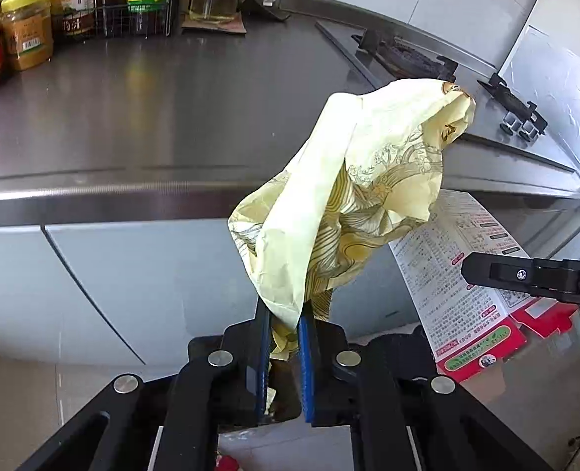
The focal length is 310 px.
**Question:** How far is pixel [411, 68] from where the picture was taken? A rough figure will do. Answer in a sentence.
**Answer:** The camera is separated from pixel [411, 68] by 45 cm.

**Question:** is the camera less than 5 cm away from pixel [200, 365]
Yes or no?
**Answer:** No.

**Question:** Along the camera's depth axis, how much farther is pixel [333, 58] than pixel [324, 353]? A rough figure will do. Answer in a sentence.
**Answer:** The distance from the camera to pixel [333, 58] exceeds that to pixel [324, 353] by 34 cm.

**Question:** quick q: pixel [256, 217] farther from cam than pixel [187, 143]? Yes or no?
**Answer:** No.

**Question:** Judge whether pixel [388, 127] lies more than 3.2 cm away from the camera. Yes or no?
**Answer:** Yes.

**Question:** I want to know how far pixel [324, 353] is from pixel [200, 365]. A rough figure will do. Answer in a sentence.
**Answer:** The 3D distance between pixel [324, 353] and pixel [200, 365] comes to 3 cm.

